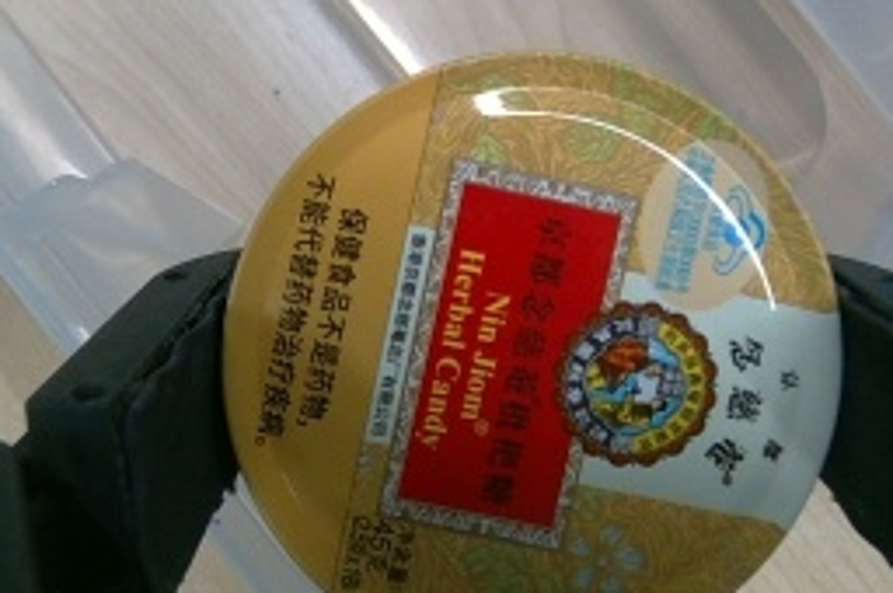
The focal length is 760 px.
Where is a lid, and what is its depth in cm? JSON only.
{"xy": [531, 354], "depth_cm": 7.9}
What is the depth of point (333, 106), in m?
0.216
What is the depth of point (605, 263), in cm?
7.9
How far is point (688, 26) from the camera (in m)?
0.225
